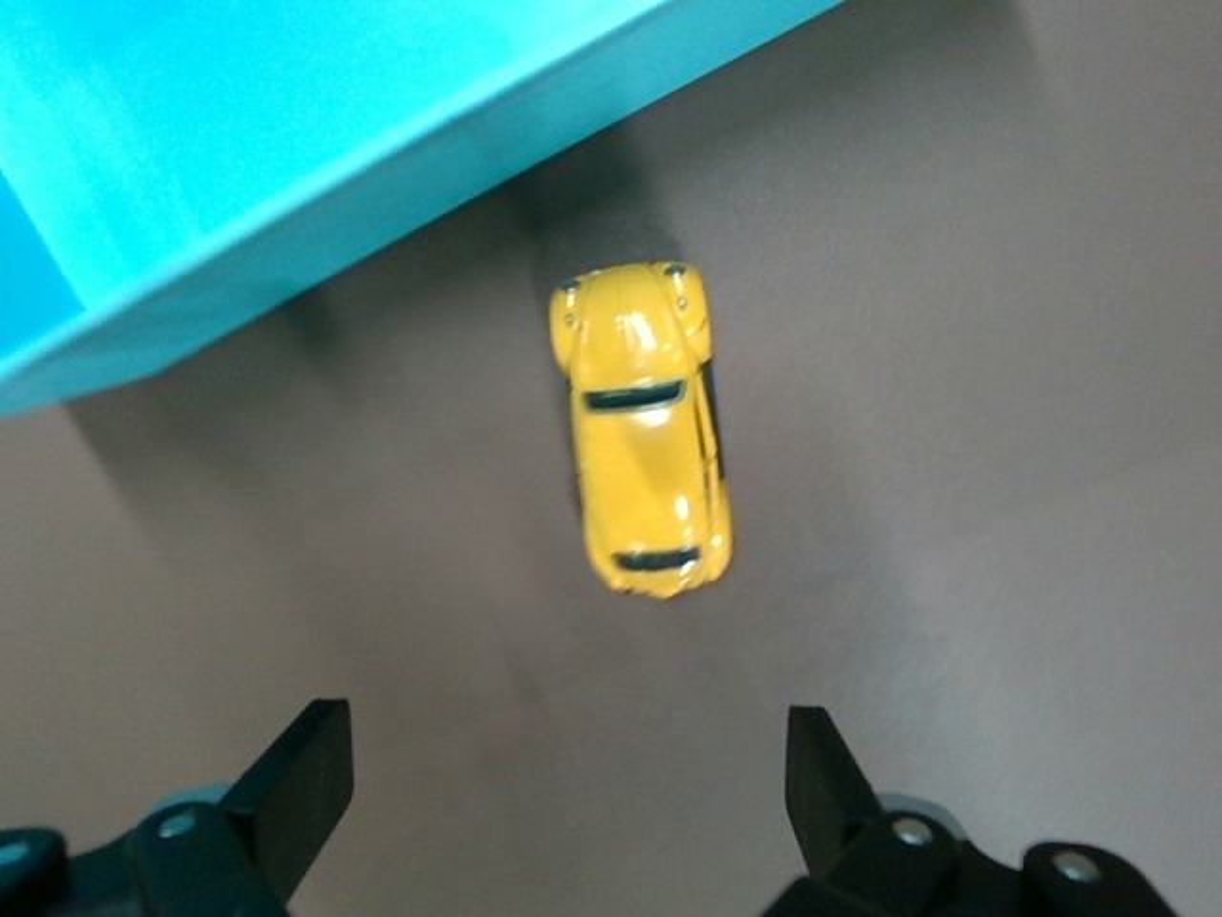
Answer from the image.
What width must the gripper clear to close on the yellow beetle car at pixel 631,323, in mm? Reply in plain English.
The span of the yellow beetle car at pixel 631,323 from edge to edge is 43 millimetres.
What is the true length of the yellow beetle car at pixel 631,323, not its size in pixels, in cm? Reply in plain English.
The overall length of the yellow beetle car at pixel 631,323 works out to 10.2 centimetres.
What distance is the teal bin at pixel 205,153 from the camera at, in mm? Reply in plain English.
In this image, the depth of the teal bin at pixel 205,153 is roughly 238 millimetres.
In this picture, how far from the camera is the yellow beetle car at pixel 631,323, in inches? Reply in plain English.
The yellow beetle car at pixel 631,323 appears at a camera distance of 8.5 inches.
